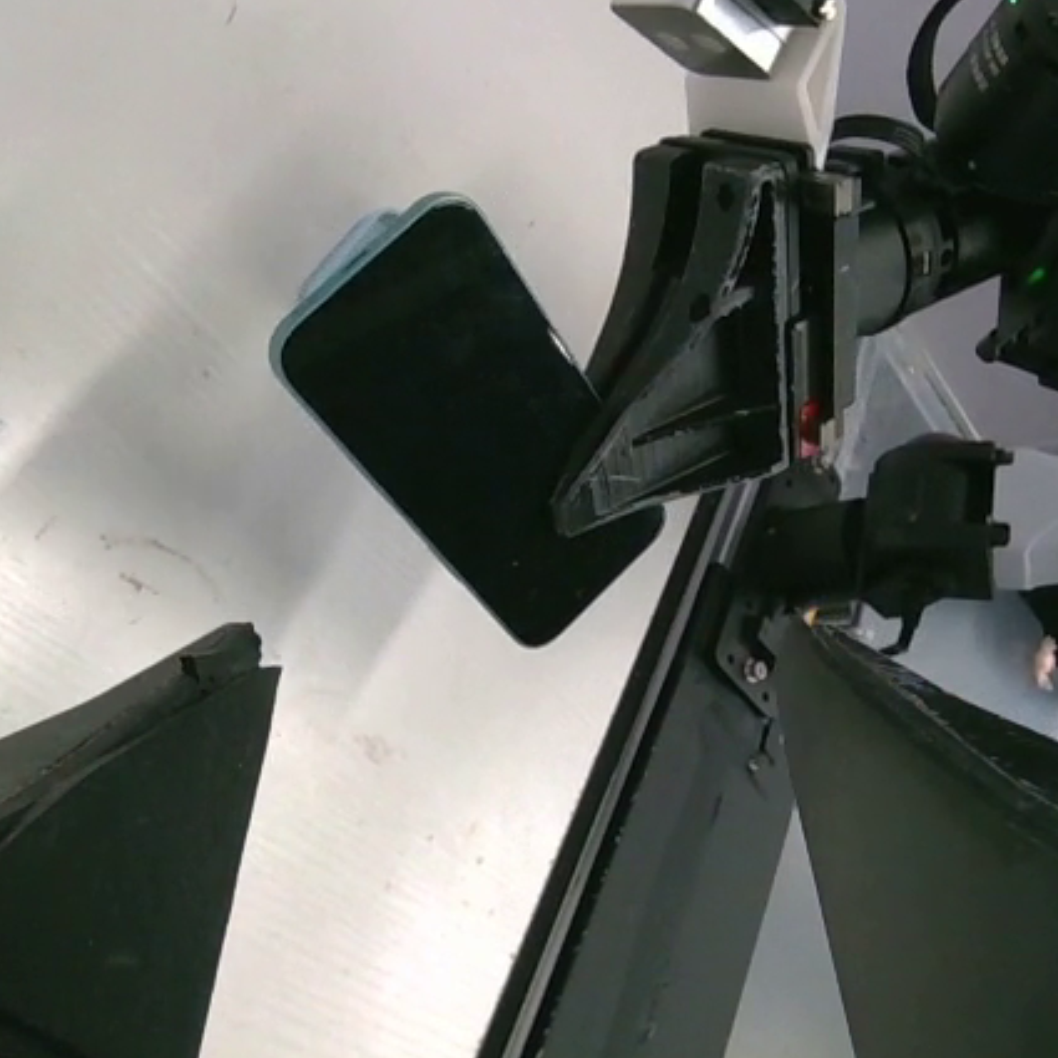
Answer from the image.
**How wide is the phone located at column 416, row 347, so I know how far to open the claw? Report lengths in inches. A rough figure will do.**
Looks like 3 inches.

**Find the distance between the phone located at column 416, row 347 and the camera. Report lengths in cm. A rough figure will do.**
28 centimeters, roughly.

